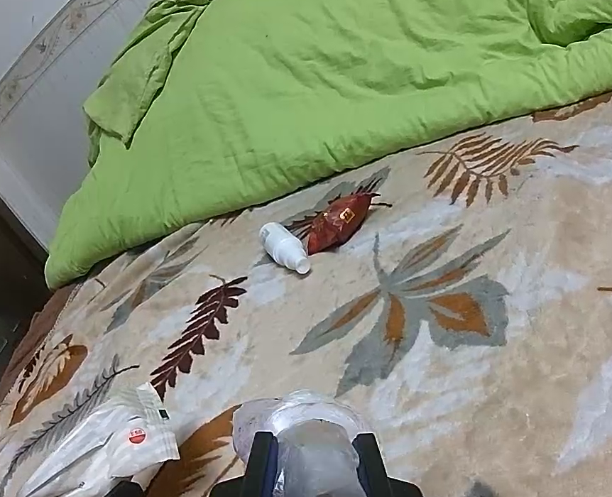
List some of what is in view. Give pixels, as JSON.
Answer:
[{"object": "knotted clear plastic bag", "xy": [318, 474]}]

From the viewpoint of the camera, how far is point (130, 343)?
0.422 metres

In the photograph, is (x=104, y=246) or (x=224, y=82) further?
(x=104, y=246)

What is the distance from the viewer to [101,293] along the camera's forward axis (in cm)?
61.6

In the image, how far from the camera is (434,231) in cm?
34.4

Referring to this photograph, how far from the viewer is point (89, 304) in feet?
2.027

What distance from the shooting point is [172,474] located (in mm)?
257

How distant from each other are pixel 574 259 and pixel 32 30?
4.124 feet

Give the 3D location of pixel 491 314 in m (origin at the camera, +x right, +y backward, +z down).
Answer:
(0.111, -0.241, 0.036)

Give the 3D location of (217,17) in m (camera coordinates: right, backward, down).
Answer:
(-0.148, -0.667, -0.406)

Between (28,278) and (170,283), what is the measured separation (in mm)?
898

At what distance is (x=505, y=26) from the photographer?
510mm

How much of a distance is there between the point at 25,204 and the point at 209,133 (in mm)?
891

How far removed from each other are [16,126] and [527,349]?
4.432 ft

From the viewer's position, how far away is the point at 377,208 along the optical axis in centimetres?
42.4

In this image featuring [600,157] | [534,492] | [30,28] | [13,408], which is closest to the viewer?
[534,492]

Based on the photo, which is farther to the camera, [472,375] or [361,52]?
[361,52]

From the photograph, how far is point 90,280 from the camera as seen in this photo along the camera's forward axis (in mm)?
716
